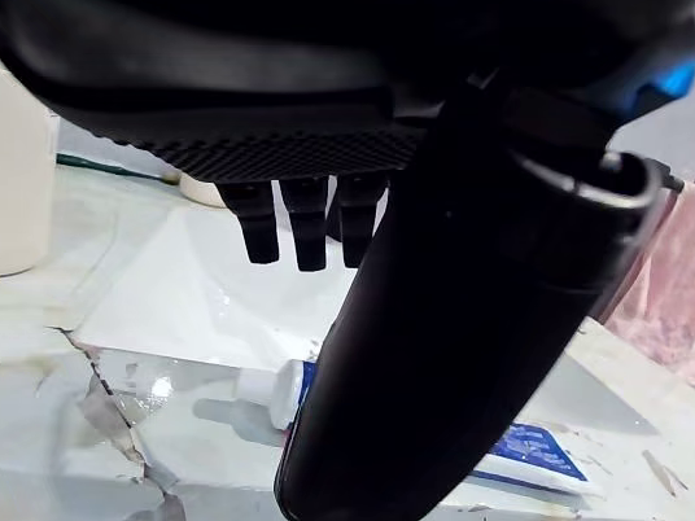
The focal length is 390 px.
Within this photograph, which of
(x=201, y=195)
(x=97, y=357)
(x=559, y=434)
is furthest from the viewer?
(x=201, y=195)

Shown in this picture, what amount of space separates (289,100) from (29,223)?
0.857ft

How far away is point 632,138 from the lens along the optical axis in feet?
2.231

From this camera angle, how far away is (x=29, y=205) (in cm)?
23.7

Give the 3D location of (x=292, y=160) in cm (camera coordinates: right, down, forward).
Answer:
(-1.0, -1.8, 7.5)

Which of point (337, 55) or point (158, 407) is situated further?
point (158, 407)

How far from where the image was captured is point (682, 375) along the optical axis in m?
0.799

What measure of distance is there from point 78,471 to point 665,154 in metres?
0.895

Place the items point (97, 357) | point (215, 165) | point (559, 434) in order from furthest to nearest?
point (559, 434), point (97, 357), point (215, 165)

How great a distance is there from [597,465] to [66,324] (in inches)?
12.51

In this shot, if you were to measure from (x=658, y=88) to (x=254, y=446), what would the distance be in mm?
172

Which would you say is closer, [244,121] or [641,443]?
[244,121]

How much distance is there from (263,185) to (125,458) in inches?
4.55

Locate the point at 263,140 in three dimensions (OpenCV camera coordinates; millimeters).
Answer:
(-14, -19, 66)

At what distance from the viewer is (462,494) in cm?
18.5

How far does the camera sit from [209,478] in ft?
0.496

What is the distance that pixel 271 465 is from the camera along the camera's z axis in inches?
6.36

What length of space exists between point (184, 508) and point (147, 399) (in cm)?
4.7

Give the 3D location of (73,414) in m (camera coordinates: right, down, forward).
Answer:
(-0.106, 0.060, 0.151)

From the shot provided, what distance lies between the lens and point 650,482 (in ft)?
0.798

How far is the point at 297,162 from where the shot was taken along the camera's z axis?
0.250 feet

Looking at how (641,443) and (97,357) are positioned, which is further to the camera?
(641,443)

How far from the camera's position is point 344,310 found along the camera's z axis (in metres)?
0.060
